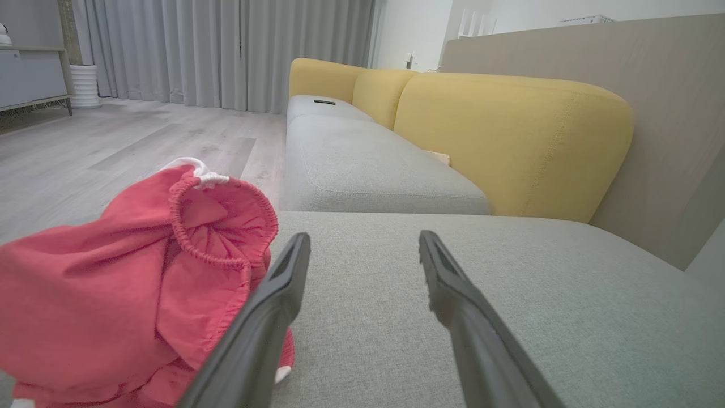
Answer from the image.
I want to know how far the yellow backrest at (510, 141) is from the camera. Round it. 82 cm
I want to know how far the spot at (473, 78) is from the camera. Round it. 108 cm
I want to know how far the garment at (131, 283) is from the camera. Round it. 15 cm
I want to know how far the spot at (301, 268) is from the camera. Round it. 9 cm
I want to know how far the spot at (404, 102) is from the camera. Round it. 160 cm
